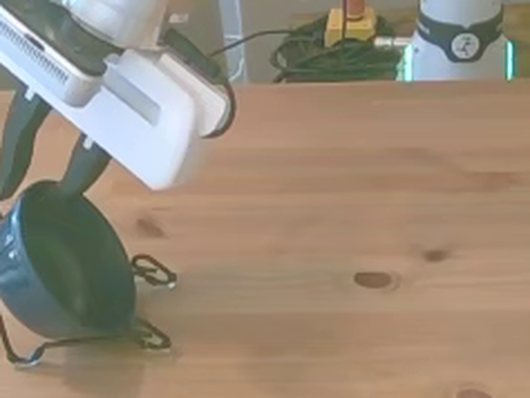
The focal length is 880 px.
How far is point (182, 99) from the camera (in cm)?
55.7
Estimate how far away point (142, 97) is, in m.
0.572
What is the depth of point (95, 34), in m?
0.562
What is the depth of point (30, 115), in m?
0.619
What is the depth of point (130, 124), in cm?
57.7
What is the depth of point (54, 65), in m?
0.593
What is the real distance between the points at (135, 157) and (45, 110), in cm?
9.8
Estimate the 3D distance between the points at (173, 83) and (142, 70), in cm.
2.4
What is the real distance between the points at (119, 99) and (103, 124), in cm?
2.2
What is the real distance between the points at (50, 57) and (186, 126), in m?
0.114
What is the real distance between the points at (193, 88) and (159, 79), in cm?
2.2
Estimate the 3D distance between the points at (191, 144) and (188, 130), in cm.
1.2
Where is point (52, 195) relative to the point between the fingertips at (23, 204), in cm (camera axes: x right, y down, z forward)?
3.0, -0.8, -2.8
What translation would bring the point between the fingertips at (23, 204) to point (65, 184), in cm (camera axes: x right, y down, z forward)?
4.2, -1.6, -3.4
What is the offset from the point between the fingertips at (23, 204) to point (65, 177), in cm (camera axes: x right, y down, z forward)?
4.2, -2.1, -3.6
